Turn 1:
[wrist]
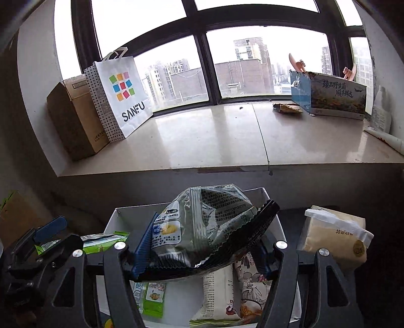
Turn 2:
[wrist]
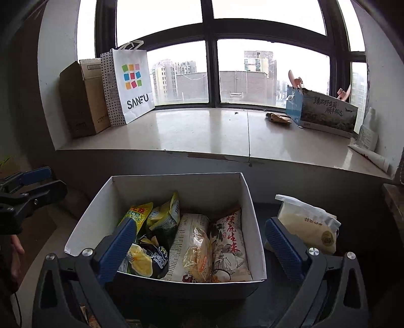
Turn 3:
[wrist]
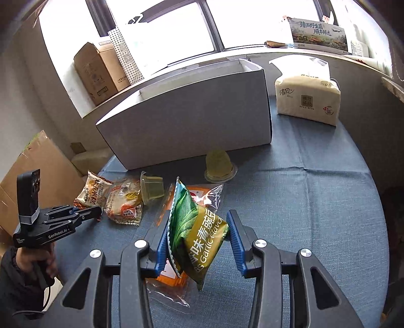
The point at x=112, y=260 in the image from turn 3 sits 6.5 cm from the camera.
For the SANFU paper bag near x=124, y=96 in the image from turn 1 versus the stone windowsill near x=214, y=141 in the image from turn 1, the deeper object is the SANFU paper bag.
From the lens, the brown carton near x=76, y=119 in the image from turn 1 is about 48.2 cm away.
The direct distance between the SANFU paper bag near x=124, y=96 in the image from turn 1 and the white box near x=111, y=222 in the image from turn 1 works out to 63.1 cm.
